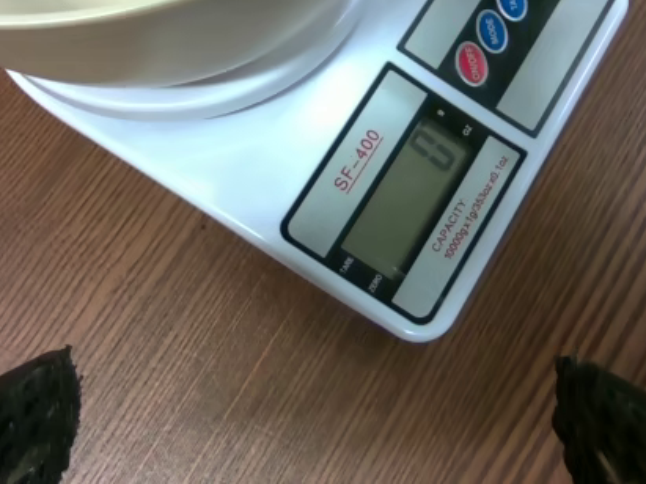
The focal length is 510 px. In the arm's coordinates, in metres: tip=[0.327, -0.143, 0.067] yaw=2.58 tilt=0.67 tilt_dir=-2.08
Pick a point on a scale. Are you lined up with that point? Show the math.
Scale: pixel (367, 172)
Going straight down, the gripper lands at: (334, 350)
Offset right in the picture ≈ 0.010 m
Offset up in the picture ≈ 0.057 m
Picture right, in the arm's axes = (cos(yaw), sin(yaw)) = (cos(2.58), sin(2.58)) = (-0.846, 0.533)
Picture up, in the arm's axes = (-sin(yaw), cos(yaw)) = (-0.533, -0.846)
Move = offset right · picture right + offset up · picture up = 0.010 · (-0.846, 0.533) + 0.057 · (-0.533, -0.846) = (-0.039, -0.043) m
Target = tip + move = (0.327, -0.143) + (-0.039, -0.043) = (0.288, -0.186) m
Length of the move = √((-0.039)² + (-0.043)²) = 0.058 m
Lined up (within 0.02 m)? 0.058 ≥ 0.02, so no
